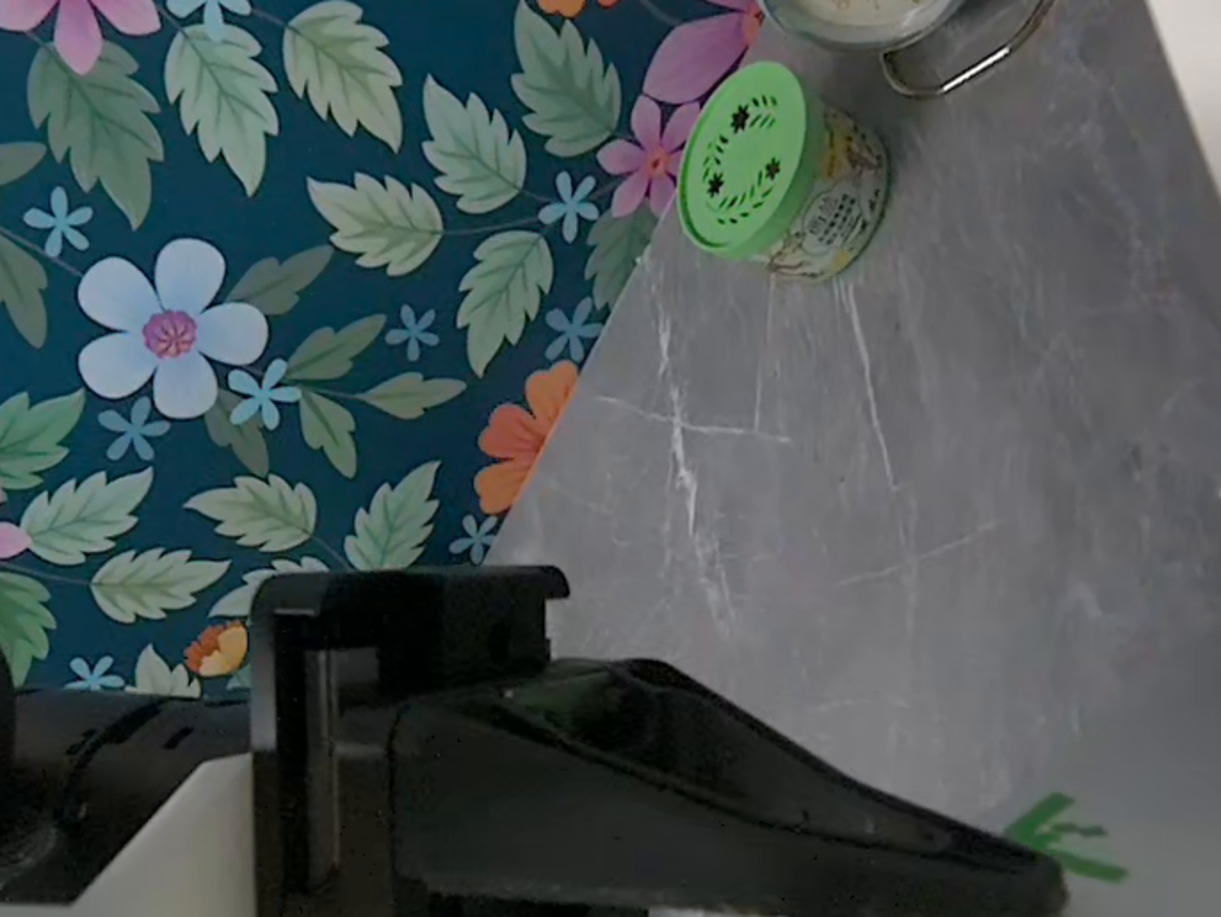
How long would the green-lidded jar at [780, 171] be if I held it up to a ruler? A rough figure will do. 0.08 metres.
